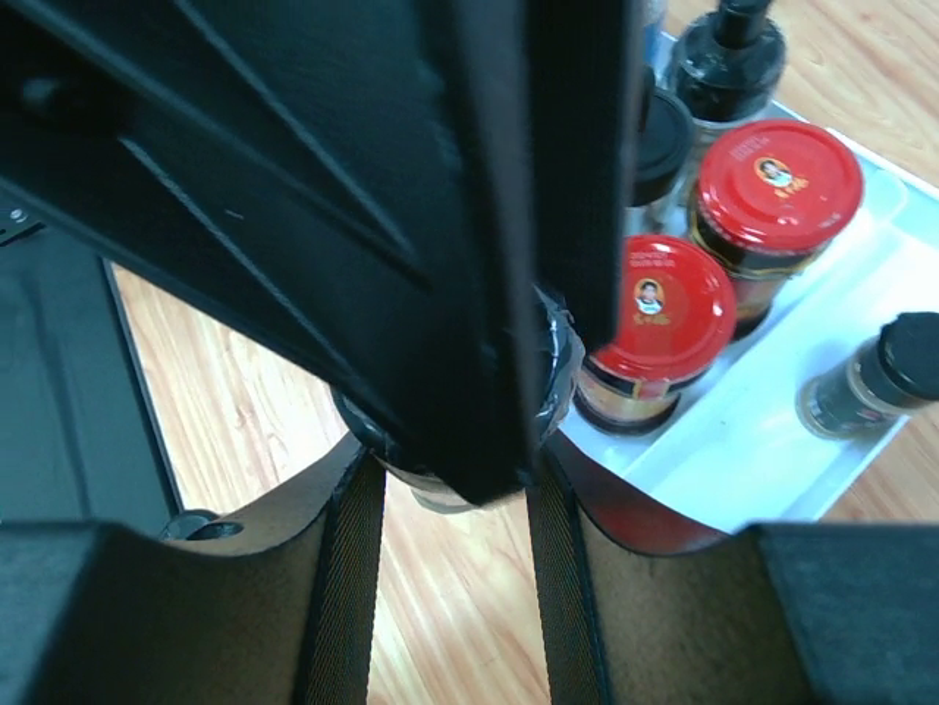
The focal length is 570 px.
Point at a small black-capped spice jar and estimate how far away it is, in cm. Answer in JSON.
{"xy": [888, 381], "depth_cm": 24.5}
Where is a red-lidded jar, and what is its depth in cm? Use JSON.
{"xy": [677, 300], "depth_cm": 23.1}
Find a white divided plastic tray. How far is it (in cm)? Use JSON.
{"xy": [735, 461], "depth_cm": 33.6}
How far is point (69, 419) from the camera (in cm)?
41.9
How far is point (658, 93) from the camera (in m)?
0.292
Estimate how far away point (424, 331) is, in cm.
6.4
